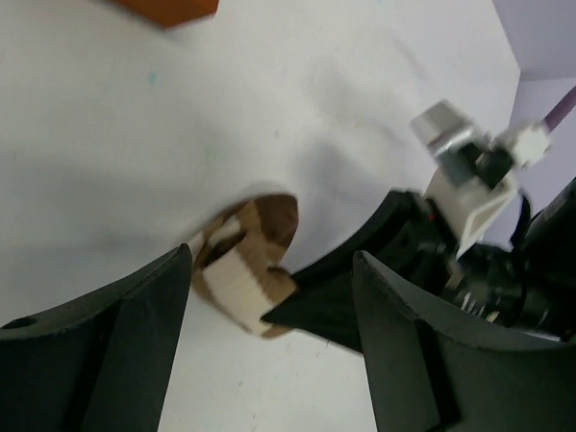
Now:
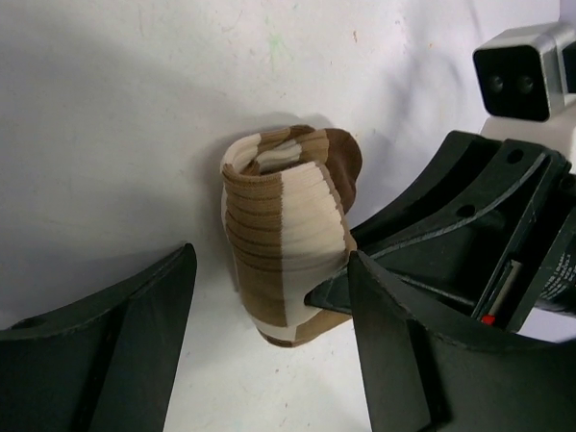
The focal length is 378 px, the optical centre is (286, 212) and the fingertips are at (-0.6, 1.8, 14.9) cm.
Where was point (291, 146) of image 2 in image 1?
[232, 222]
